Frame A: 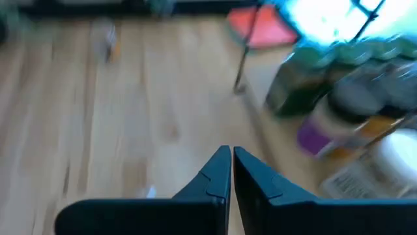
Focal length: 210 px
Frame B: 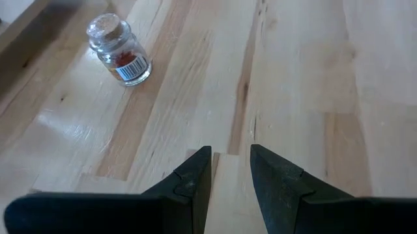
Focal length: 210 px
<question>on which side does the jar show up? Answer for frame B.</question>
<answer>left</answer>
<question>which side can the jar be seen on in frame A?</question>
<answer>right</answer>
